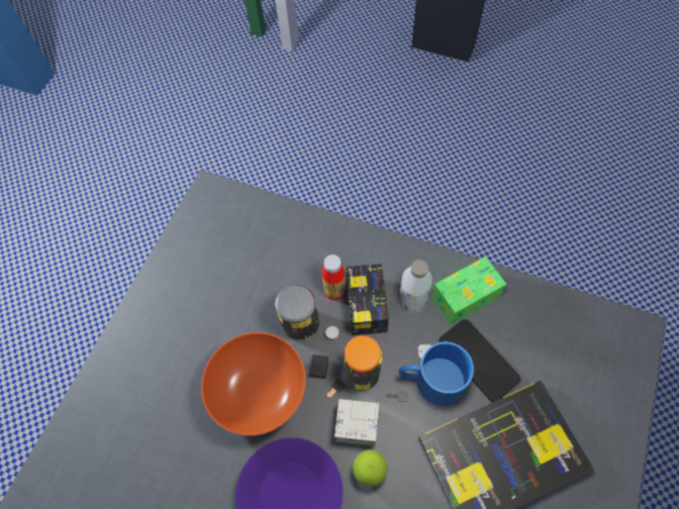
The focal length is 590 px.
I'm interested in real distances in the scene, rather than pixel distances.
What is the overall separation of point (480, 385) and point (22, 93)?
225.1 cm

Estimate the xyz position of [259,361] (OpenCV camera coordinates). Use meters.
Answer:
(-0.154, 0.204, 1.137)

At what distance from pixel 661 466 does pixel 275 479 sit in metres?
1.26

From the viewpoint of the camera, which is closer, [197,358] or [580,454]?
[580,454]

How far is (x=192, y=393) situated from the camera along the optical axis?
1.12 metres

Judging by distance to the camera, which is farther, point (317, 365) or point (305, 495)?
point (317, 365)

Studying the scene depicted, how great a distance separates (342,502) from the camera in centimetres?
100.8

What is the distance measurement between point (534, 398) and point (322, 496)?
16.38 inches

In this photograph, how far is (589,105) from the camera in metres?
2.33

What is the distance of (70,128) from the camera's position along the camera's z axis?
2.35m

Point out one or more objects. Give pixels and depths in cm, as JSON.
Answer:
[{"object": "bowl", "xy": [253, 384], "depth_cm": 112.1}, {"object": "box", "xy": [468, 290], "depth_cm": 112.6}, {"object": "bottle", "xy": [415, 288], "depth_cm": 107.7}, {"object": "jar", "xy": [362, 363], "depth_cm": 100.5}]

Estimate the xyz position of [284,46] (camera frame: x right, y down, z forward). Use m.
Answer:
(-0.232, -0.875, 2.501)

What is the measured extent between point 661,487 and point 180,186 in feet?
6.07

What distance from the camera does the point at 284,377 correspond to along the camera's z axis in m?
1.12

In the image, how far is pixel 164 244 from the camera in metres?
1.27

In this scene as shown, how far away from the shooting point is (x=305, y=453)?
1.05 metres

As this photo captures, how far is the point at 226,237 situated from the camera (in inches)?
50.10
